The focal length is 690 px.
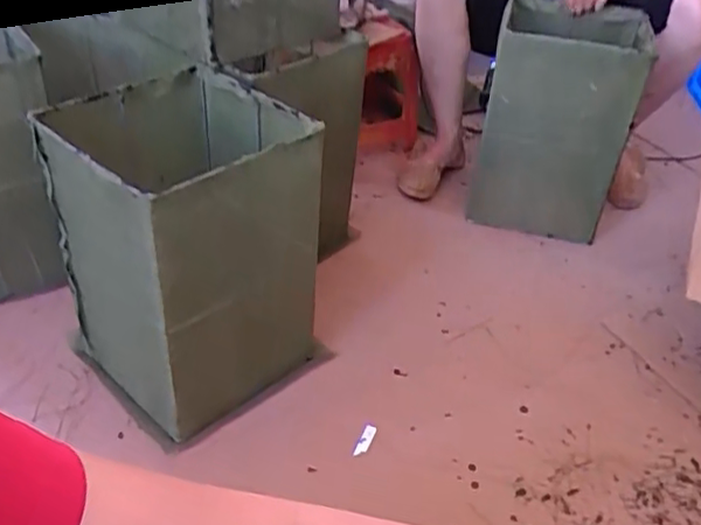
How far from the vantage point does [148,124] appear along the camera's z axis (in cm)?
99.5

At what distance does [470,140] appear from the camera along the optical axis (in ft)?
6.290

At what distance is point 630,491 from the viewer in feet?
3.210

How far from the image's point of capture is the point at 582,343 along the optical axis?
126.1 centimetres

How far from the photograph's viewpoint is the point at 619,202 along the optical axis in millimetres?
1690

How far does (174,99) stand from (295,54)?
48.7 cm

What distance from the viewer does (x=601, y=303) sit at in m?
1.339

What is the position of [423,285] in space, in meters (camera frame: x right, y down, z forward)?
(0.145, 0.045, 1.372)

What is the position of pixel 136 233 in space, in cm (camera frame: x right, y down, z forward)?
(-24.7, -3.3, 79.7)

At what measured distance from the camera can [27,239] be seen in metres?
1.131

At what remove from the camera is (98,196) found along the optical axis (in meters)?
0.812

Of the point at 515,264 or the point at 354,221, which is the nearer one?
the point at 515,264

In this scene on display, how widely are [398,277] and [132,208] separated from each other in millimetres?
721

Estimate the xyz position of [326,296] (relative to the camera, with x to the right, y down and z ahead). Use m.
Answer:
(-0.047, 0.067, 1.346)

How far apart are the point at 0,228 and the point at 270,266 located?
1.530ft

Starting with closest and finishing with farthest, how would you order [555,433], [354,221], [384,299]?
[555,433] → [384,299] → [354,221]

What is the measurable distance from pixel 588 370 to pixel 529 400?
14.6 cm

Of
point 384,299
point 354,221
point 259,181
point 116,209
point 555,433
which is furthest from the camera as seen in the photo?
point 354,221

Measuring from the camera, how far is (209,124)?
3.784ft

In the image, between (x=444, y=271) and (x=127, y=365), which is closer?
(x=127, y=365)

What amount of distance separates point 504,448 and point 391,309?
0.366 metres

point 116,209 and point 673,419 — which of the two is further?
point 673,419

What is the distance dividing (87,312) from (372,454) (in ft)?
1.568
